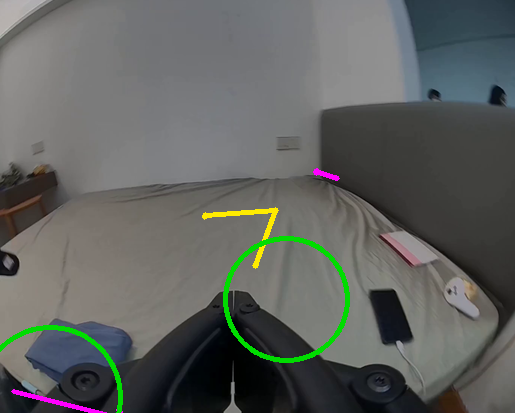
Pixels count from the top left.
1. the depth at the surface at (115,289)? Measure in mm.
It's roughly 475 mm from the lens.
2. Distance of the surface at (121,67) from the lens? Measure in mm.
About 1130 mm from the camera.
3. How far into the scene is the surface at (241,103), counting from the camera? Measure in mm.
I'd estimate 1377 mm.
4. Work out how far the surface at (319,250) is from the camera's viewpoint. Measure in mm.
That's 678 mm.
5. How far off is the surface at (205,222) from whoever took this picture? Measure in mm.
Maybe 892 mm.
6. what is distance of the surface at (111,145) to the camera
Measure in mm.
Roughly 1318 mm.
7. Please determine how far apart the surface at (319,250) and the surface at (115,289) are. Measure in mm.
I'd say 633 mm.
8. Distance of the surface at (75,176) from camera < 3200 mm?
Yes.
